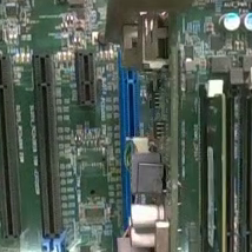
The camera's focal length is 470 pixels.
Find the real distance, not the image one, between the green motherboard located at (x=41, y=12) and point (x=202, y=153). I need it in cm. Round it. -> 10 cm
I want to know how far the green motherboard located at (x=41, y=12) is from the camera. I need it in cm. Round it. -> 22 cm
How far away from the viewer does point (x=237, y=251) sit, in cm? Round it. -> 24 cm
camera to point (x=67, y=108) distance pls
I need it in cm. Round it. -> 23 cm
